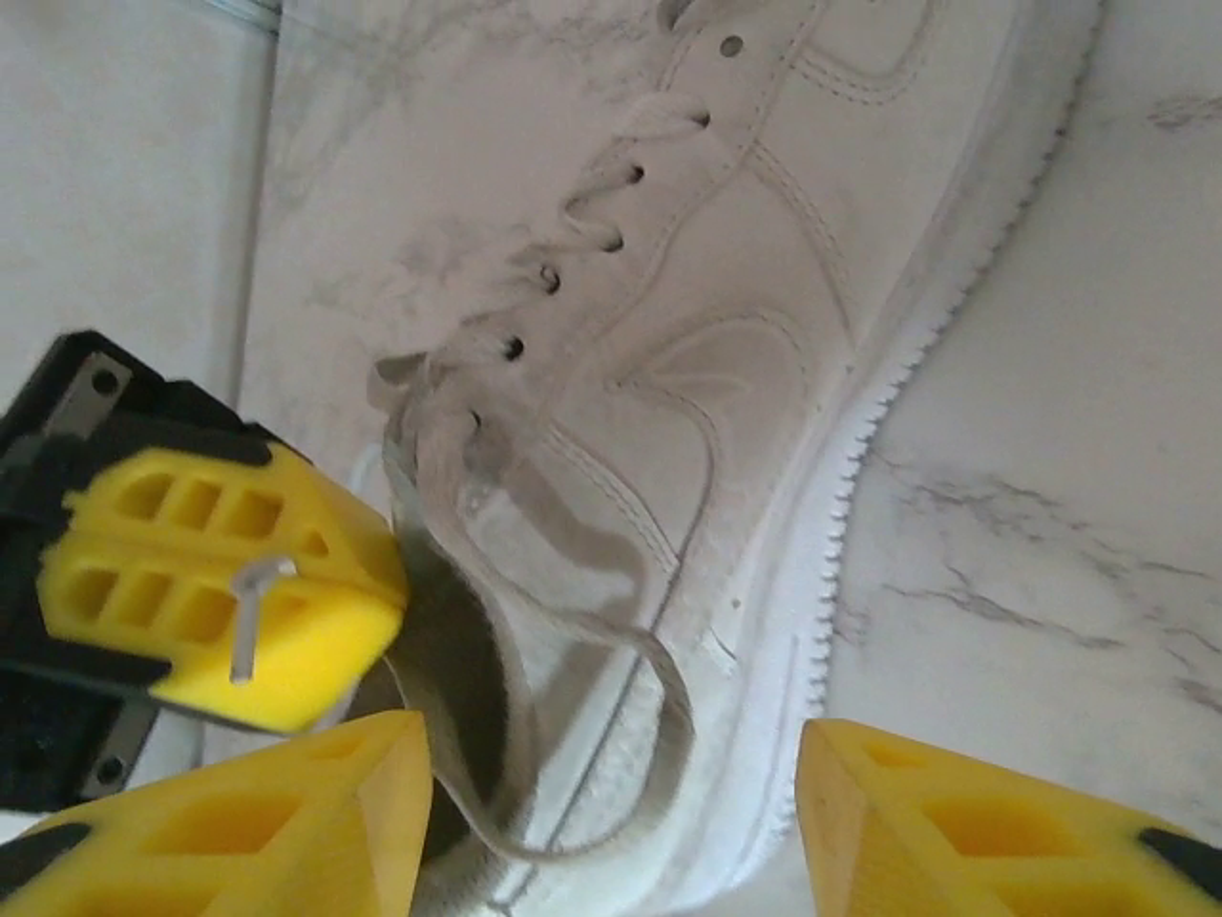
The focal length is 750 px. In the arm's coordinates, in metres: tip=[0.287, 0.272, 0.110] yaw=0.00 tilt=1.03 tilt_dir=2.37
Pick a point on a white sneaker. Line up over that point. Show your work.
White sneaker: at (631, 447)
Spot straight below the gripper: (977, 702)
Offset right in the picture ~ -0.015 m
Offset up in the picture ~ 0.044 m
Picture right, in the arm's axes = (cos(yaw), sin(yaw)) = (cos(0.00), sin(0.00)) = (1.000, 0.000)
Picture up, in the arm's axes = (-sin(yaw), cos(yaw)) = (0.000, 1.000)
Move = offset right * picture right + offset up * picture up = -0.015 * (1.000, 0.000) + 0.044 * (0.000, 1.000) = (-0.015, 0.044) m
New position = tip + move = (0.287, 0.272) + (-0.015, 0.044) = (0.272, 0.316) m
Length of the move = sqrt((-0.015)**2 + 0.044**2) = 0.046 m
Lined up before the move (within 0.02 m)? 0.046 >= 0.02, so no
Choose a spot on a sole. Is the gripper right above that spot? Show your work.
Sole: at (1016, 144)
Spot straight below the gripper: (977, 702)
Offset right in the picture ~ 0.027 m
Offset up in the picture ~ 0.107 m
Picture right, in the arm's axes = (cos(yaw), sin(yaw)) = (cos(0.00), sin(0.00)) = (1.000, 0.000)
Picture up, in the arm's axes = (-sin(yaw), cos(yaw)) = (0.000, 1.000)
Move = offset right * picture right + offset up * picture up = 0.027 * (1.000, 0.000) + 0.107 * (0.000, 1.000) = (0.027, 0.107) m
New position = tip + move = (0.287, 0.272) + (0.027, 0.107) = (0.314, 0.379) m
Length of the move = sqrt(0.027**2 + 0.107**2) = 0.110 m
Lined up (within 0.02 m)? 0.110 >= 0.02, so no
